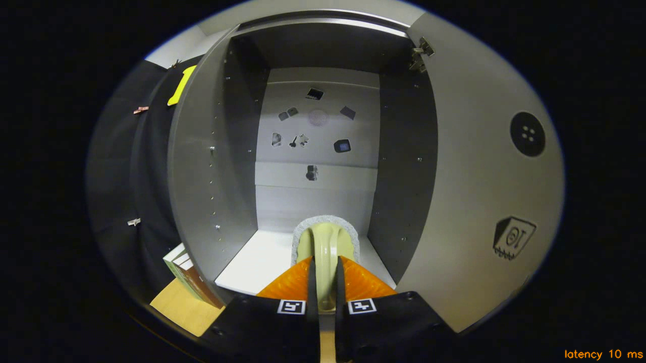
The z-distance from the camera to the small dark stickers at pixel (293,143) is 16.7 inches.
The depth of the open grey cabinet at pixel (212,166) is 9.2 inches.
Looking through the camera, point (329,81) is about 15.2 inches away.
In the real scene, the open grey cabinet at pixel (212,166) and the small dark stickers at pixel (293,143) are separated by 9.4 inches, point to point.
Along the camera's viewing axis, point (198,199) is 7.8 inches out.
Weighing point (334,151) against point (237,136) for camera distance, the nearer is point (237,136).
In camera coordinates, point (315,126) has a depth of 16.4 inches.
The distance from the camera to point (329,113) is 16.1 inches.
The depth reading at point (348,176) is 17.3 inches.
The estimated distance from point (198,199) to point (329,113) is 15.3 inches.
